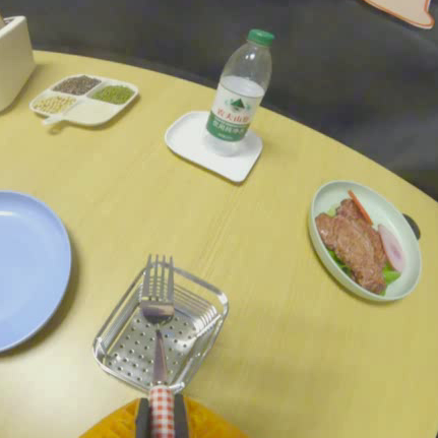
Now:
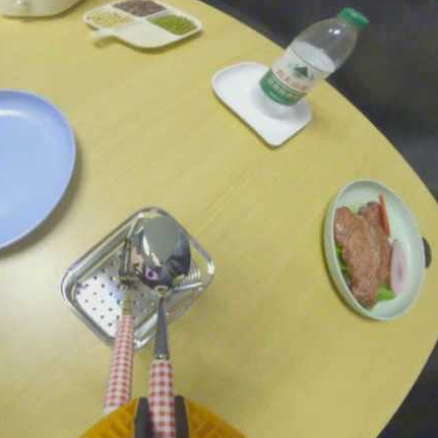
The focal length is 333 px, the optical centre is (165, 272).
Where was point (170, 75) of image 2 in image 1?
[127, 145]
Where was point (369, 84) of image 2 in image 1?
[300, 95]
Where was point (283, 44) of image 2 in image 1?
[212, 84]
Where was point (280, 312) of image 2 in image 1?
[306, 327]
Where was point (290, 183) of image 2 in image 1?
[266, 210]
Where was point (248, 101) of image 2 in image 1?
[203, 148]
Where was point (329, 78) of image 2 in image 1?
[263, 102]
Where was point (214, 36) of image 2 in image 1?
[152, 96]
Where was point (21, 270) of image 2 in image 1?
[51, 356]
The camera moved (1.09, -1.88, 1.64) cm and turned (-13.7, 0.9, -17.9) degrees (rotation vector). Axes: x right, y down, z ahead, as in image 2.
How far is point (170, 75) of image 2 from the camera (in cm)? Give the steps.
In image 1: (127, 145)
Lens distortion: too large to triangulate
Estimated depth: about 37.9 cm
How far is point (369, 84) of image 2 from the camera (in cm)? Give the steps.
In image 1: (300, 95)
Lens distortion: too large to triangulate
Estimated depth: about 42.6 cm
